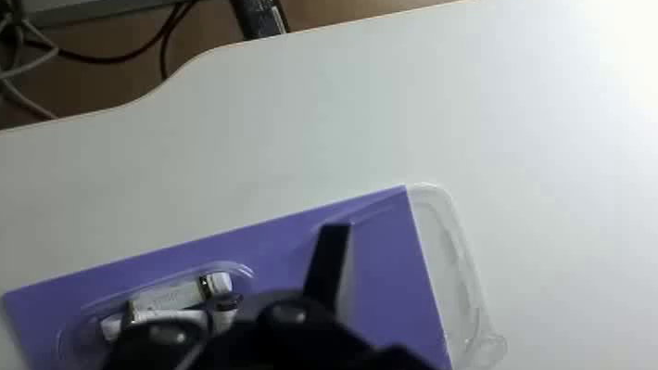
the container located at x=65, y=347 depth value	57.1 cm.
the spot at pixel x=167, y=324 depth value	11.2 cm.
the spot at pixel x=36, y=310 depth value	56.3 cm.
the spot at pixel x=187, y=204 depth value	55.5 cm.
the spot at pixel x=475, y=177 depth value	57.0 cm.
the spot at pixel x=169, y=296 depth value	54.2 cm.
